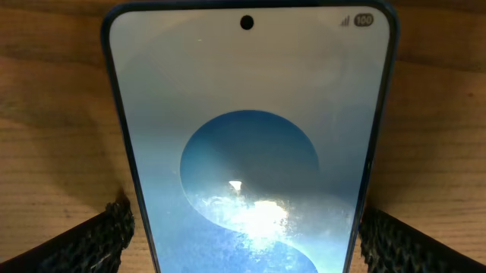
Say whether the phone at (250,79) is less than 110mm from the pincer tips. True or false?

True

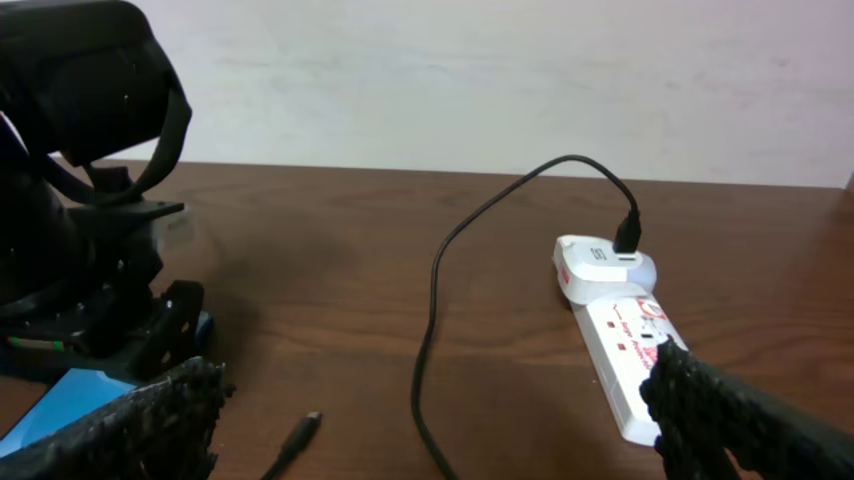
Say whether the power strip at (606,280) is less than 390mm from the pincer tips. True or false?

True

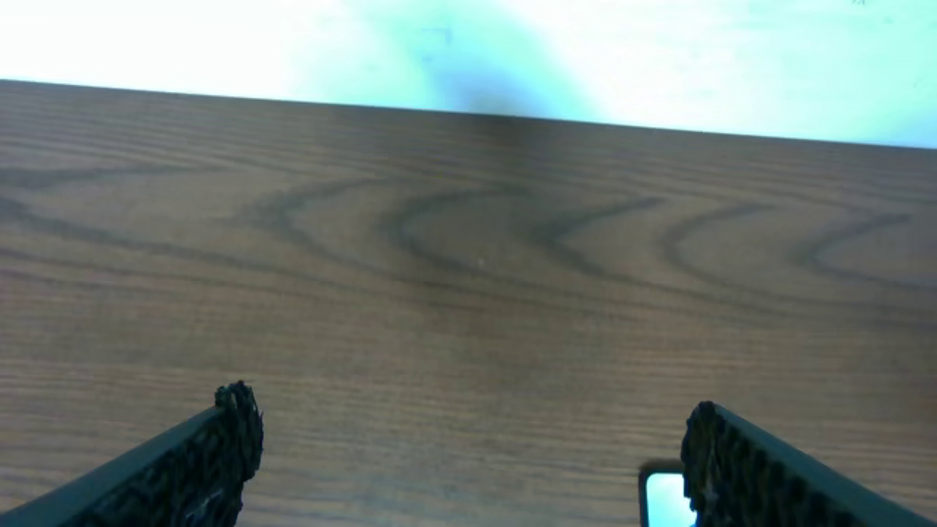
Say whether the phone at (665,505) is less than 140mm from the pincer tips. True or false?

False

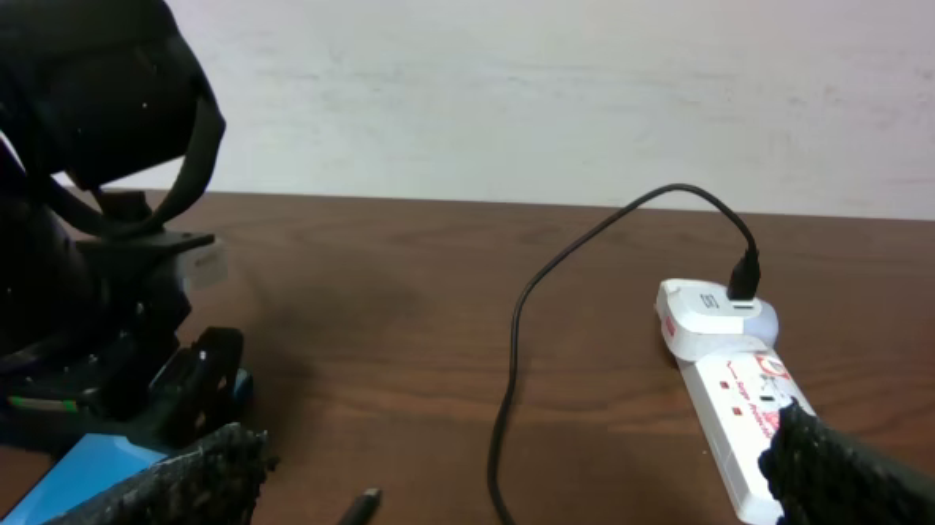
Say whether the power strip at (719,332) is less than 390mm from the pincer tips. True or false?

True

